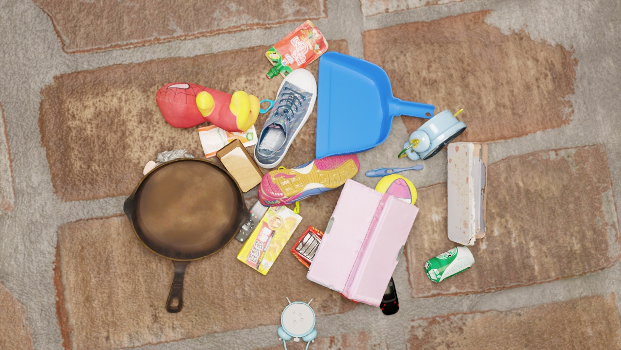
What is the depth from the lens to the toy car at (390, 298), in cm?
98.5
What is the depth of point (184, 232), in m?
0.921
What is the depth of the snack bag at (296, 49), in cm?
100.1
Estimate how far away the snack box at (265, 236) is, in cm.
98.1
